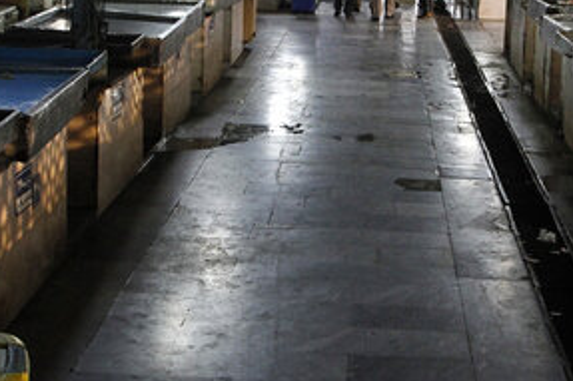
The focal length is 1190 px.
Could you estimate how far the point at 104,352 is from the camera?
19.5ft

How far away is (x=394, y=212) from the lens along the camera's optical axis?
28.1ft

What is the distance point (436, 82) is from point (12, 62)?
778 centimetres

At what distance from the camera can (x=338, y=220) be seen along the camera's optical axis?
27.3ft

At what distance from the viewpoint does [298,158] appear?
33.3 feet

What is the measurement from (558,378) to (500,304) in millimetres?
1070

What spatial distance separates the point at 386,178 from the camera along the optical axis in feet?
31.4

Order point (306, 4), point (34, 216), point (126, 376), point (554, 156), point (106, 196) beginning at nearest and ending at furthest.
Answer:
point (126, 376) → point (34, 216) → point (106, 196) → point (554, 156) → point (306, 4)

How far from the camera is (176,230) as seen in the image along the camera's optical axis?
808 centimetres

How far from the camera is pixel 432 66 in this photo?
15560 millimetres

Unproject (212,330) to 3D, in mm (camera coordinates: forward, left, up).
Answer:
(6250, 380, -724)

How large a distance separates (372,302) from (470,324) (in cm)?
60

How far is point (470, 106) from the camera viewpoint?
13003 mm

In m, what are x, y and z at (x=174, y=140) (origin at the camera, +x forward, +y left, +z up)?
(10.86, 1.01, 0.45)

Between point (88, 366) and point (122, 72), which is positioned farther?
point (122, 72)

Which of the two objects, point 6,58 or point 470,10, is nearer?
point 6,58

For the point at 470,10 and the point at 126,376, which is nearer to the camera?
the point at 126,376

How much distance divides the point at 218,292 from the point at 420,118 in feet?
18.8

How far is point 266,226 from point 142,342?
222cm

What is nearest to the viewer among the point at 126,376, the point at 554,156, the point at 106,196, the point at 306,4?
the point at 126,376

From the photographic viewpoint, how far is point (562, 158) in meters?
10.6

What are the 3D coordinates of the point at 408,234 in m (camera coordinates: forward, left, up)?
(8.04, -0.83, -0.30)

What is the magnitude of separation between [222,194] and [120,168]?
0.78m
